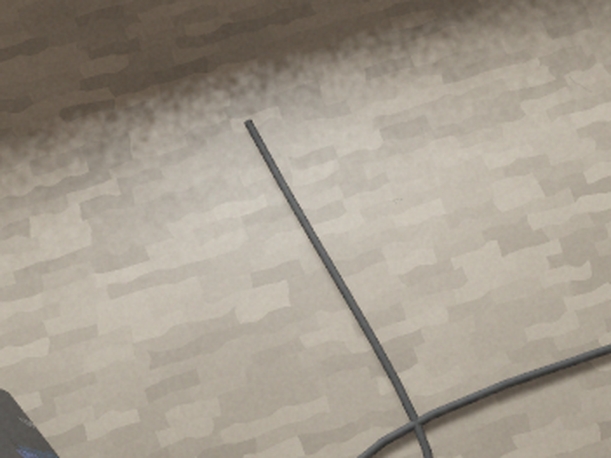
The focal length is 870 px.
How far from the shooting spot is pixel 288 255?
0.486 m

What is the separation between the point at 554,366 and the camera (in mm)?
450

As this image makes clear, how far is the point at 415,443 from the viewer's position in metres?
0.446

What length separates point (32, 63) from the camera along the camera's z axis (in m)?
0.536

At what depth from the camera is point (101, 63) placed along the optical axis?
534 millimetres

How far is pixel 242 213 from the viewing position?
1.627 feet

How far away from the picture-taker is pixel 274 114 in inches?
20.34
